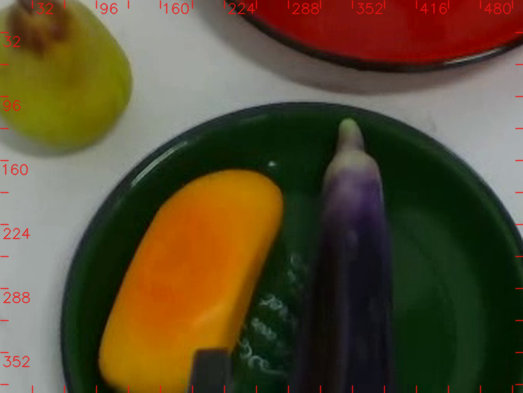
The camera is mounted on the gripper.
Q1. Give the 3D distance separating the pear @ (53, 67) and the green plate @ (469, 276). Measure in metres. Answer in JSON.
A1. {"result_m": 0.223}

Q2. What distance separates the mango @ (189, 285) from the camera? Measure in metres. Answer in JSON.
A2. {"result_m": 0.419}

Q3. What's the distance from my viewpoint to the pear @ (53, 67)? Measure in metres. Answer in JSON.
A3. {"result_m": 0.450}

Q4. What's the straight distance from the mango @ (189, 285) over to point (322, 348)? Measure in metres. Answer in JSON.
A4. {"result_m": 0.066}

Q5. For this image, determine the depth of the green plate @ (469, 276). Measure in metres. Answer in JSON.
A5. {"result_m": 0.455}

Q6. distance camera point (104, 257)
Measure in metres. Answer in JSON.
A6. {"result_m": 0.456}

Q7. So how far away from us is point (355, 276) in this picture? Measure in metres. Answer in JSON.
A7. {"result_m": 0.421}

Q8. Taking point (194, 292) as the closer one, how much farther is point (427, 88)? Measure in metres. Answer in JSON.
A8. {"result_m": 0.094}

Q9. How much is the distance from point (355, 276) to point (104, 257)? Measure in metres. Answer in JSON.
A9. {"result_m": 0.124}

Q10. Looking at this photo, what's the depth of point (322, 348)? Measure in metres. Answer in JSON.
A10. {"result_m": 0.411}

